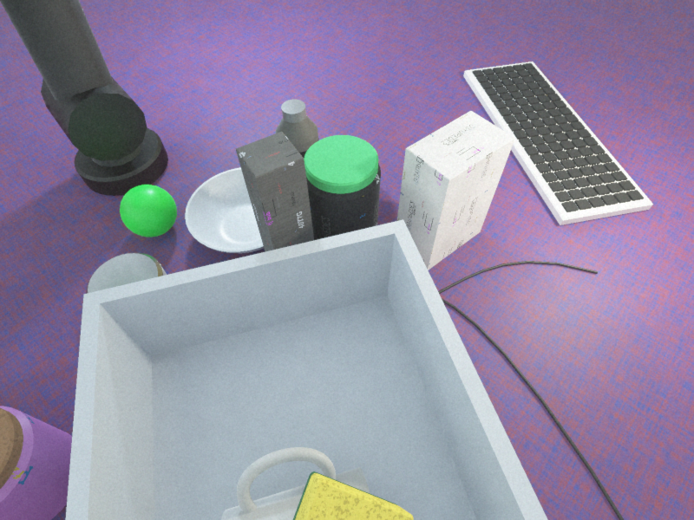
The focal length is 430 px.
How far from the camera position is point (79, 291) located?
523 millimetres

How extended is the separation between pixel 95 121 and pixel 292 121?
0.792 ft

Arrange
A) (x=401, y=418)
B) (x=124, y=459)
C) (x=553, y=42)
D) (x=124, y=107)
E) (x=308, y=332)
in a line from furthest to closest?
(x=553, y=42)
(x=124, y=107)
(x=308, y=332)
(x=401, y=418)
(x=124, y=459)

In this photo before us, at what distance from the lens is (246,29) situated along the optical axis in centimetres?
88.8

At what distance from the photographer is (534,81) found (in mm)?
736

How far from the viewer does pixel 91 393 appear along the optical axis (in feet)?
1.076

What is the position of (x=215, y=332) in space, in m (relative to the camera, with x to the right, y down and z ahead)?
(-0.143, 0.079, 0.467)

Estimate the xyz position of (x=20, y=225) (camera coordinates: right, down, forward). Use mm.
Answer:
(-445, -47, 586)

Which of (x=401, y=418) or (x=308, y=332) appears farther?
(x=308, y=332)

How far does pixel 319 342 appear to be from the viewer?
476 millimetres

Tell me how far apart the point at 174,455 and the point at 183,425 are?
0.028 metres

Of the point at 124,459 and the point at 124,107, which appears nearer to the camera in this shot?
the point at 124,459

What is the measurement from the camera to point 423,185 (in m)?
0.443

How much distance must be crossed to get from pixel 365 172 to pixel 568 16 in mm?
762

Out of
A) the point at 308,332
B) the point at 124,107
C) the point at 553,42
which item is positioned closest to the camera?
the point at 308,332

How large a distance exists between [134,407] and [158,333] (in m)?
0.075

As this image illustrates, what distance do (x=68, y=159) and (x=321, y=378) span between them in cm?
53.3

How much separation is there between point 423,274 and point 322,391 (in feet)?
0.543

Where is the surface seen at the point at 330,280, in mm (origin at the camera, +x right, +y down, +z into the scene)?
(-18, 21, 448)

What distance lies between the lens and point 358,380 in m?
0.450

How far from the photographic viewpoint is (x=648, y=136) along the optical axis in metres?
0.673

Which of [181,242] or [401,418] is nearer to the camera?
[401,418]

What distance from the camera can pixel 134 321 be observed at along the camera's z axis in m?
0.410
